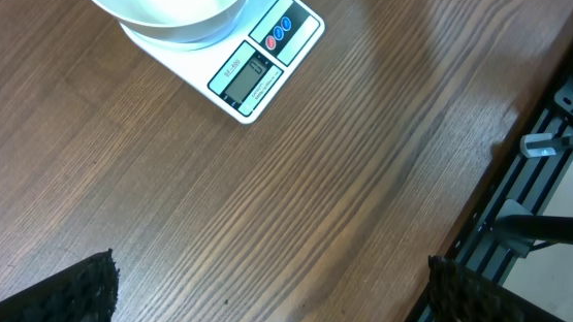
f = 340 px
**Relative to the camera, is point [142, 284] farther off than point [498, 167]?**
no

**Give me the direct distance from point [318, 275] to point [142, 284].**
Measured in 3D, the distance from point [318, 275] to point [142, 284] is 18.2 cm.

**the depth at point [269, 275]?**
The scene depth at point [269, 275] is 35.5 cm.

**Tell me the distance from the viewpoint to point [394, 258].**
The depth of point [394, 258] is 37.3 cm.

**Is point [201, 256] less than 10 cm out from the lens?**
no

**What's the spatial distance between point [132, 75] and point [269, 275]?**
distance from point [132, 75] to point [269, 275] is roughly 26.3 cm

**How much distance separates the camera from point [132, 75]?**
The z-distance from the camera to point [132, 75] is 36.3 cm.

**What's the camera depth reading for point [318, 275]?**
Point [318, 275] has a depth from the camera of 36.1 cm.

